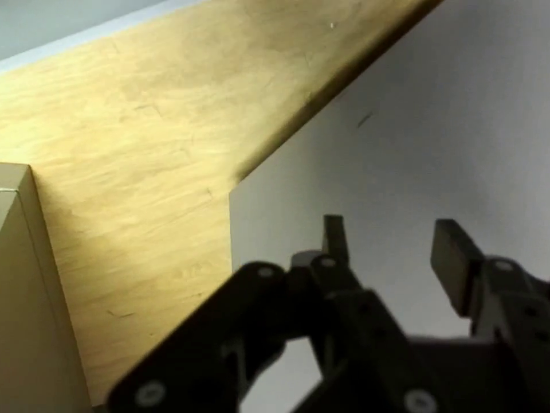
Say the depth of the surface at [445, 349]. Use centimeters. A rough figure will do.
9 centimeters, roughly.
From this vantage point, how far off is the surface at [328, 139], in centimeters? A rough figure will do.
That's 38 centimeters.
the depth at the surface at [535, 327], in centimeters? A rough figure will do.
The camera is 9 centimeters from the surface at [535, 327].
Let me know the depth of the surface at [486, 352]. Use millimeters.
That's 90 millimeters.
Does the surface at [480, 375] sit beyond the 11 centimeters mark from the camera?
nope
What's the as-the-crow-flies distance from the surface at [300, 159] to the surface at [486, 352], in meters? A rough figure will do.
0.32 meters
